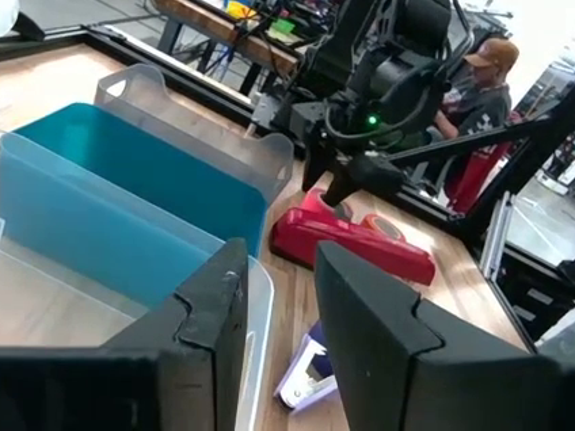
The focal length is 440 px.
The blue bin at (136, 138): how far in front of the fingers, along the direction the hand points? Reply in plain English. The blue bin at (136, 138) lies ahead of the gripper tips, along the gripper axis, by 28.5 cm.
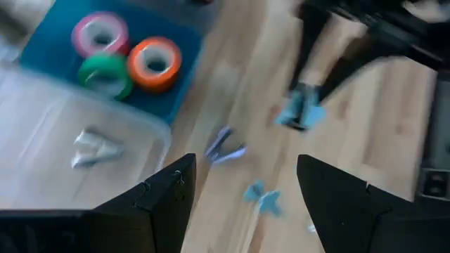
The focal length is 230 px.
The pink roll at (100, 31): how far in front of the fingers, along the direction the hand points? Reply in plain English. The pink roll at (100, 31) lies ahead of the gripper tips, along the gripper axis, by 22.4 cm.
